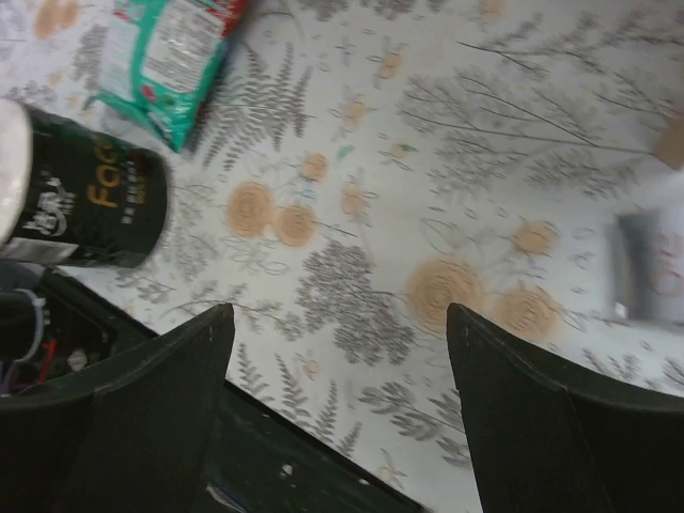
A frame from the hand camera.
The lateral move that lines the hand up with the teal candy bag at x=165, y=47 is 12.7 centimeters left.
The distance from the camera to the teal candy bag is 29.8 centimeters.
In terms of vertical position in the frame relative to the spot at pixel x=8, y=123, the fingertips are further down.
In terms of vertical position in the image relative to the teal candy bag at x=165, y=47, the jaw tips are further down.
